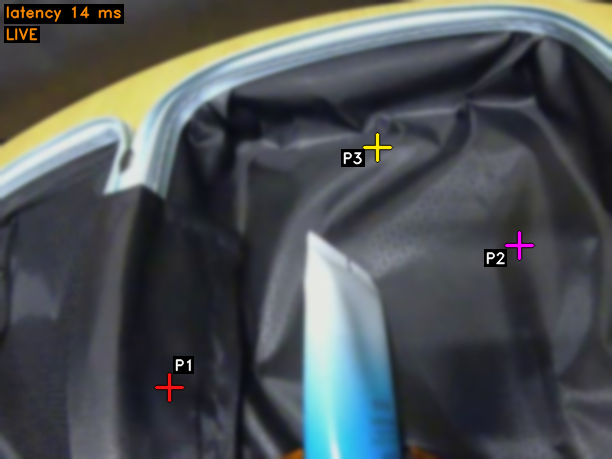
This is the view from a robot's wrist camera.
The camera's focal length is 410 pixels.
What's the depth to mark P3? 21.8 cm.
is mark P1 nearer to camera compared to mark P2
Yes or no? Yes.
